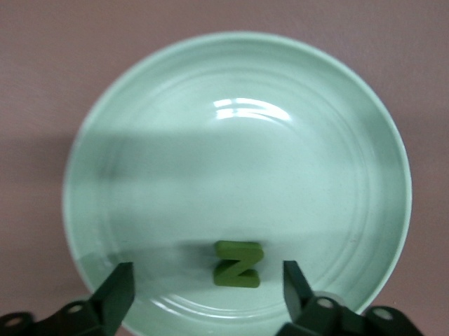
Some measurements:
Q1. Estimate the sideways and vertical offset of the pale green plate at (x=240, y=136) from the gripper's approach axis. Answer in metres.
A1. right 0.020; up 0.079

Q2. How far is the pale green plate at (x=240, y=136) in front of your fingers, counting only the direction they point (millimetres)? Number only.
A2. 14

